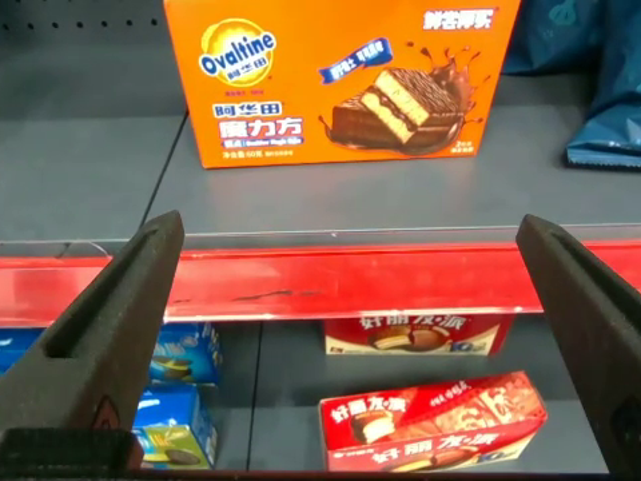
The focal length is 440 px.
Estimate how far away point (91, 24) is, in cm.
45.5
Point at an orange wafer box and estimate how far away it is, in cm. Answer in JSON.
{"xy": [456, 425], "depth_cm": 46.8}
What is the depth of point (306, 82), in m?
0.242
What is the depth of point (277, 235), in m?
0.237
